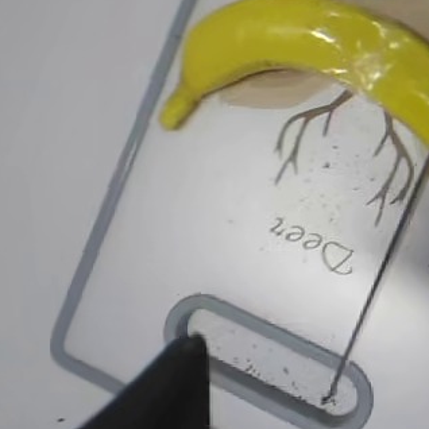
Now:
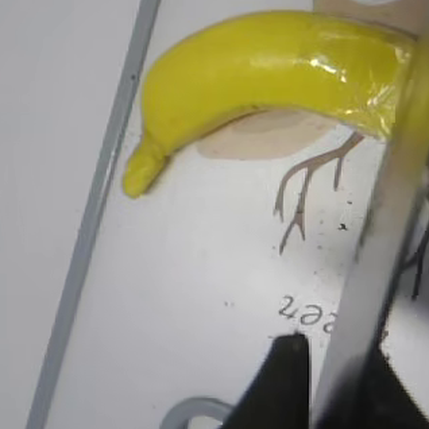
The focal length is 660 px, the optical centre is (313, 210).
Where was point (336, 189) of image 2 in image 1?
[325, 136]
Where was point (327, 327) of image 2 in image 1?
[306, 243]
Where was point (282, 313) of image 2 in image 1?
[273, 231]
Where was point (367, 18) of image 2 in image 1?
[362, 4]
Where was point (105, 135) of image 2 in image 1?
[149, 80]
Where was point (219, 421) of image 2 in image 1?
[216, 314]
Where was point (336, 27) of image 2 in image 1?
[335, 6]
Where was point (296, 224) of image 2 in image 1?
[290, 161]
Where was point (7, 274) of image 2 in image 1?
[59, 185]
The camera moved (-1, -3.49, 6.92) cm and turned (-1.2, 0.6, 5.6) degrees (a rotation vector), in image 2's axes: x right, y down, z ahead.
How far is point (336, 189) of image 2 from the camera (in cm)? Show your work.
Match in image 1: (325, 136)
Lens distortion: small
With the camera's turn undone = (325, 136) rotated by (1.2, -0.6, -5.6) degrees = (310, 122)
Shift in y = 122 − 189 = -67 px
Pixels from centre = 122 − 210 = -88 px
Depth = (focal length × move down − pixels from centre × move ahead) / shift = (660 × (-3.49) − (-88) × 6.92) / (-67) = (-2303.4 − (-608.96)) / (-67) = -1694.44 / (-67) = 25.3 cm
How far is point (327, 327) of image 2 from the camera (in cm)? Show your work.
Match in image 1: (306, 243)
Lens distortion: small
With the camera's turn undone = (306, 243) rotated by (1.2, -0.6, -5.6) degrees = (302, 230)
Shift in y = 230 − 327 = -97 px
Pixels from centre = 230 − 210 = 20 px
Depth = (focal length × move down − pixels from centre × move ahead) / shift = (660 × (-3.49) − 20 × 6.92) / (-97) = (-2303.4 − 138.4) / (-97) = -2441.8 / (-97) = 25.2 cm
